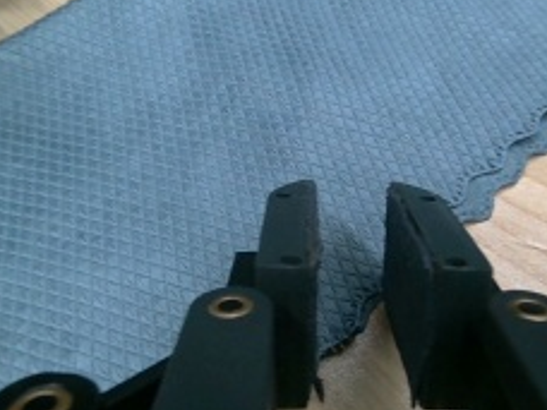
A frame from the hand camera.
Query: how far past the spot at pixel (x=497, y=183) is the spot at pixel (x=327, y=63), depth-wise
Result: Looks like 2.3 centimetres.
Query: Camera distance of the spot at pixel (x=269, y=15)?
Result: Roughly 15.4 centimetres.
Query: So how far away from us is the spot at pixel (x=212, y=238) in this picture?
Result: That's 11.8 centimetres.
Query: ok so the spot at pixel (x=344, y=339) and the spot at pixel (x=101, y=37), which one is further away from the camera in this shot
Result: The spot at pixel (x=101, y=37) is farther.
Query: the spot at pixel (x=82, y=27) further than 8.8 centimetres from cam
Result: yes
